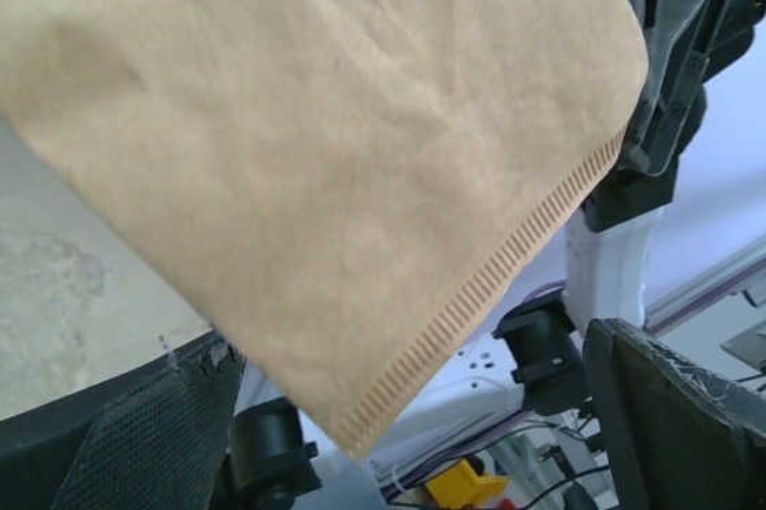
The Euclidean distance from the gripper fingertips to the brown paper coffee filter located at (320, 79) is 7.4 centimeters.
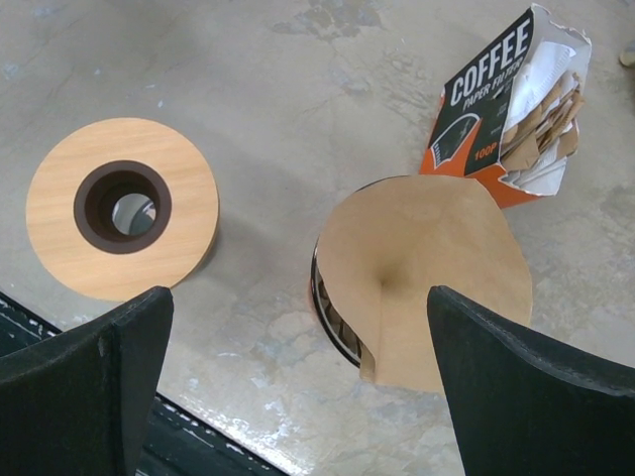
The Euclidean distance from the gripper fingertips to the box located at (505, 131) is 24.2 centimeters.
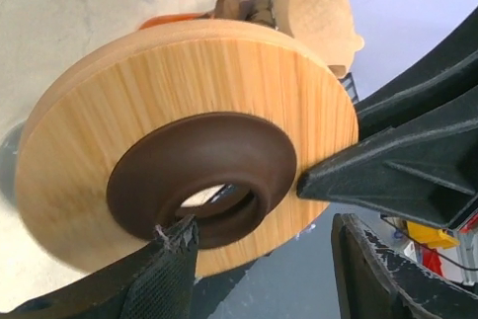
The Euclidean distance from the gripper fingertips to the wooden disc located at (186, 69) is 6.0 centimeters.
